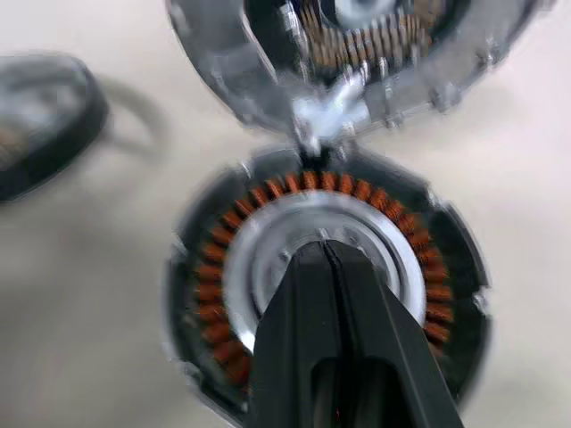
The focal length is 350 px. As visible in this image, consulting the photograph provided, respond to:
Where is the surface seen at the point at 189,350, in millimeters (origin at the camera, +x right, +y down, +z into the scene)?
(-25, 36, 93)

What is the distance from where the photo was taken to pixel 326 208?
112mm

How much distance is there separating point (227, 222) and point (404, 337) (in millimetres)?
65

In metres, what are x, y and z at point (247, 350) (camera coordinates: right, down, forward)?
(-0.010, 0.037, 0.094)

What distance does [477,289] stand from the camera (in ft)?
0.323

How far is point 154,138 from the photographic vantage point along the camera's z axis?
15.0 cm

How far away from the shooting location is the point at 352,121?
11.0 centimetres

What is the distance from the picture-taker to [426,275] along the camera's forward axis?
10.4 centimetres

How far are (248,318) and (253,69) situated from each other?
68 mm

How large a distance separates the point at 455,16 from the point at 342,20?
30 mm

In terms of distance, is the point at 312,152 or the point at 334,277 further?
the point at 312,152

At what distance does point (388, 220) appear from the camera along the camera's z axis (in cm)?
11.0

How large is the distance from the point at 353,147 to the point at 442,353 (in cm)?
6.8

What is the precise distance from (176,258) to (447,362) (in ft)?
0.265

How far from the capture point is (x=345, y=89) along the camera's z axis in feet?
0.342

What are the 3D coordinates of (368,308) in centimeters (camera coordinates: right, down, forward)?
(1.5, 1.7, 6.4)

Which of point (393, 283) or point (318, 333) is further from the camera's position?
point (393, 283)

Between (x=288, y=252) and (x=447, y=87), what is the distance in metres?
0.070

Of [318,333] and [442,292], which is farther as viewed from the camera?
[442,292]

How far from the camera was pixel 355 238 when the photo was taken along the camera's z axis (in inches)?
4.31

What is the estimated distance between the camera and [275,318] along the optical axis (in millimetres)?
66
